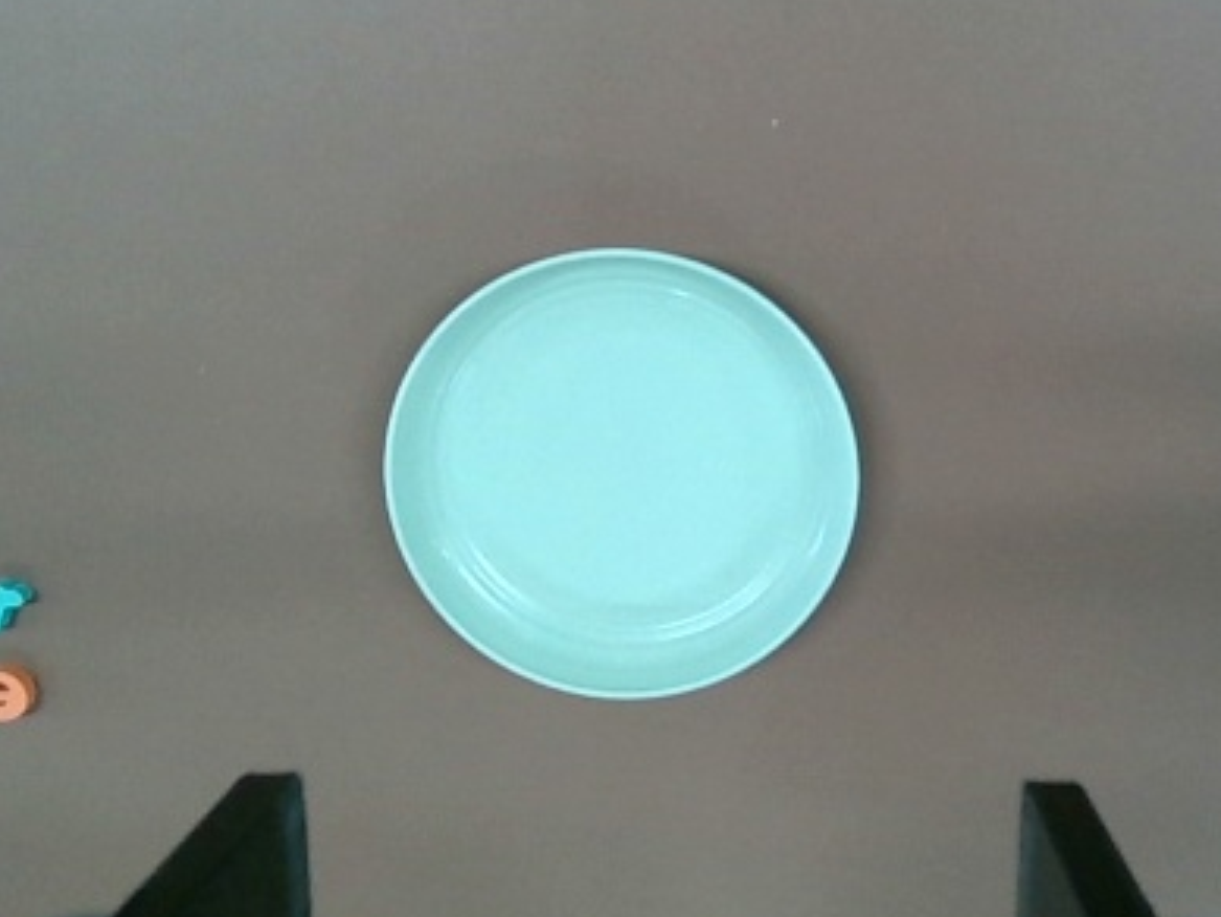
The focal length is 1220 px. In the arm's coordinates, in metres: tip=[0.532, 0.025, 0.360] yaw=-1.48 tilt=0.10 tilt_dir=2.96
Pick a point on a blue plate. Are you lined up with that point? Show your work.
Blue plate: pixel (616, 441)
Going straight down, the gripper lands at: (741, 331)
Error right in the picture ≈ -0.056 m
Error up in the picture ≈ -0.048 m
Picture right, in the arm's axes = (cos(yaw), sin(yaw)) = (cos(-1.48), sin(-1.48)) = (0.091, -0.996)
Picture up, in the arm's axes = (-sin(yaw), cos(yaw)) = (0.996, 0.091)
Move = error right * picture right + error up * picture up = -0.056 * (0.091, -0.996) + (-0.048) * (0.996, 0.091) = (-0.053, 0.051) m
New position = tip + move = (0.532, 0.025) + (-0.053, 0.051) = (0.479, 0.076) m
Length of the move = sqrt((-0.053)^2 + 0.051^2) = 0.074 m
Lined up (within 0.02 m)? 0.074 >= 0.02, so no
